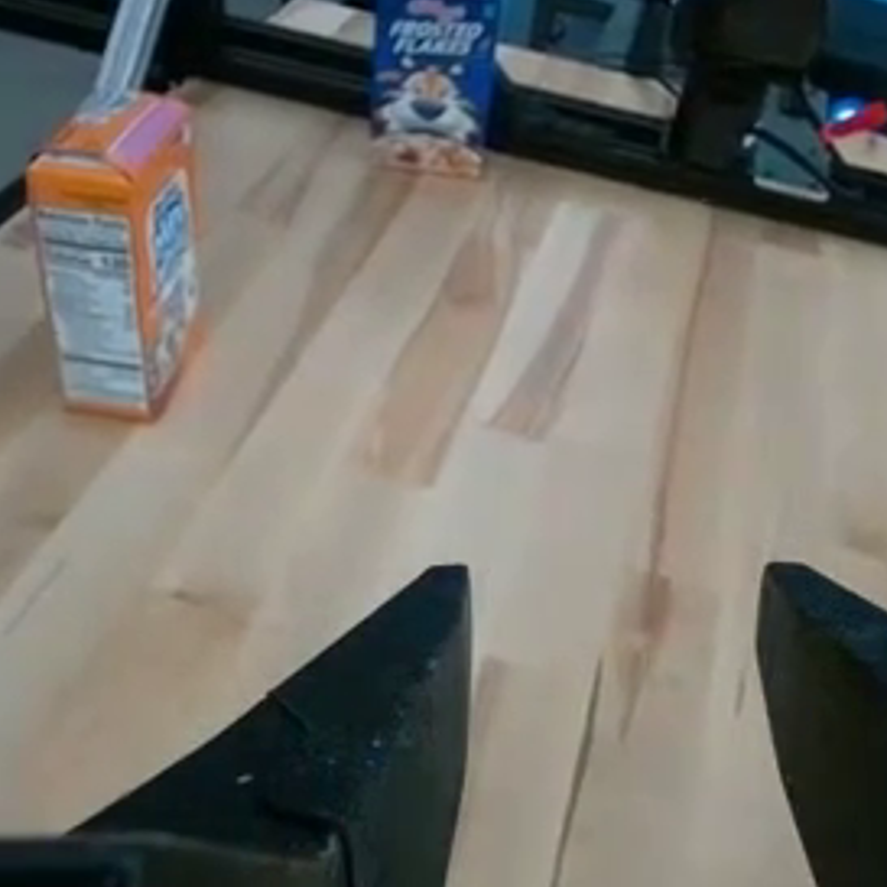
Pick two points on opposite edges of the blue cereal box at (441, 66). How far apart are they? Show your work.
Physical span ~ 7.2 cm
Opposite edges: (374, 63), (494, 69)
Span in the image = sqrt((494 - 374)**2 + (69 - 63)**2) = 120 px
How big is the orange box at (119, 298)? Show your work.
Physical span ~ 13.2 cm
Opposite edges: (104, 99), (129, 417)
Span in the image = sqrt((129 - 104)**2 + (417 - 99)**2) = 319 px
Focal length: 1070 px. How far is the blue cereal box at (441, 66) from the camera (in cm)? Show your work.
Distance from the camera = focal length * physical span / span in the image = 1070 * 7.2 / 120 = 64.2 cm
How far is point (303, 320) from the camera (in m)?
0.546
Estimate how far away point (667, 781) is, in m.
0.378
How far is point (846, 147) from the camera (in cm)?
79.4
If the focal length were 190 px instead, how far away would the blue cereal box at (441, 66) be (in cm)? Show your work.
Distance from the camera = focal length * physical span / span in the image = 190 * 7.2 / 120 = 11.4 cm
